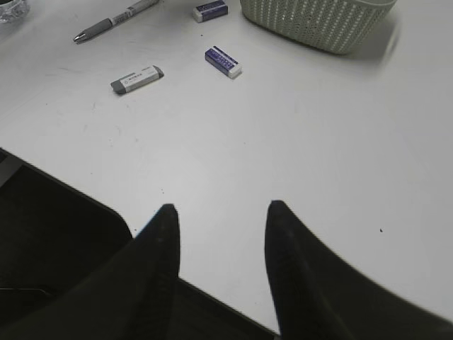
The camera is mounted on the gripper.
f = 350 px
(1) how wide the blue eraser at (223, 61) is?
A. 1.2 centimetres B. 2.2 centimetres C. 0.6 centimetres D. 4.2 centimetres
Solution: B.
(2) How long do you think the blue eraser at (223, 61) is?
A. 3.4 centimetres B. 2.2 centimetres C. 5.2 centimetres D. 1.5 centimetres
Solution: C.
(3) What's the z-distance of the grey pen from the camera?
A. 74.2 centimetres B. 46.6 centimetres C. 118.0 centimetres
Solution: B.
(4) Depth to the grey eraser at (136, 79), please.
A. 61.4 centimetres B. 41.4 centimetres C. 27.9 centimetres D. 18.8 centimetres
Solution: B.
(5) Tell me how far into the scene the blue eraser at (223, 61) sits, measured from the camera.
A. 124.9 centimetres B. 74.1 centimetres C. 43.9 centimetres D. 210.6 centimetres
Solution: C.
